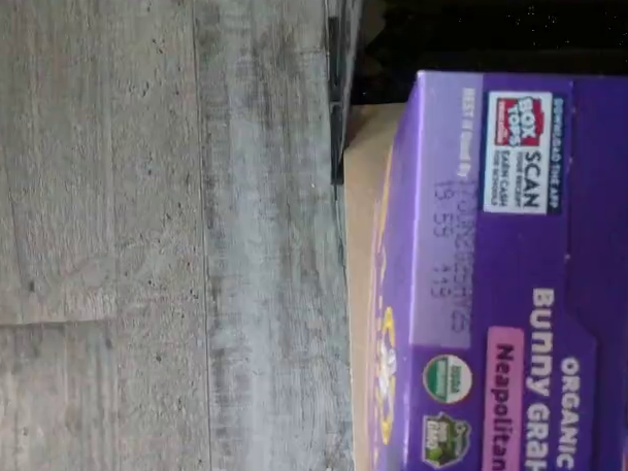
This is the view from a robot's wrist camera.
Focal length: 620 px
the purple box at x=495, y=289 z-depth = 125 mm
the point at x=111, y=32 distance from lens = 411 mm
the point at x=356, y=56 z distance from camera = 183 mm
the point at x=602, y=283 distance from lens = 124 mm
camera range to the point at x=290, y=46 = 411 mm
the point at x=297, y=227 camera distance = 403 mm
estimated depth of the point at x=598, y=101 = 127 mm
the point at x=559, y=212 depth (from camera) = 125 mm
